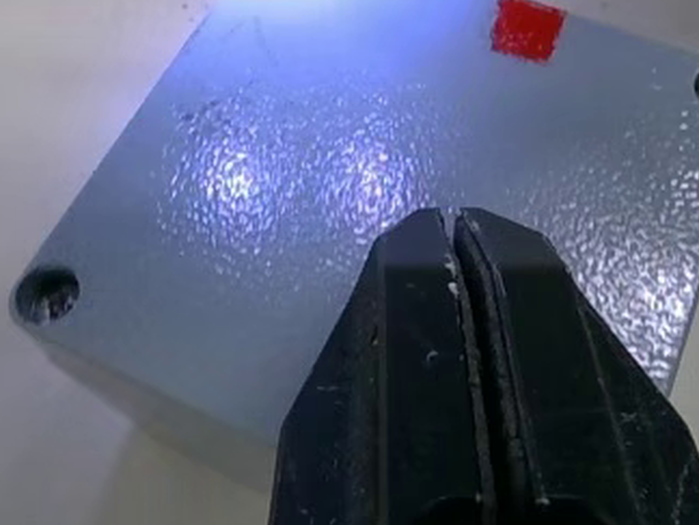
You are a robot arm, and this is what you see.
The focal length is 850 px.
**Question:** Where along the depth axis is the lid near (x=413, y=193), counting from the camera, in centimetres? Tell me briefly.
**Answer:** In this image, the depth of the lid near (x=413, y=193) is roughly 10.8 cm.

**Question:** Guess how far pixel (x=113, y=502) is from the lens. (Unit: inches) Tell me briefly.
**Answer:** The estimated depth of pixel (x=113, y=502) from the camera is 5.8 in.

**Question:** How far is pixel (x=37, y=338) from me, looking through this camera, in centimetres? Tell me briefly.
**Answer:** Pixel (x=37, y=338) lies at roughly 10.2 cm from the camera.

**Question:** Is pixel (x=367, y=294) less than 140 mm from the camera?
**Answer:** yes

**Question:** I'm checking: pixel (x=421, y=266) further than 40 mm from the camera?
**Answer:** yes

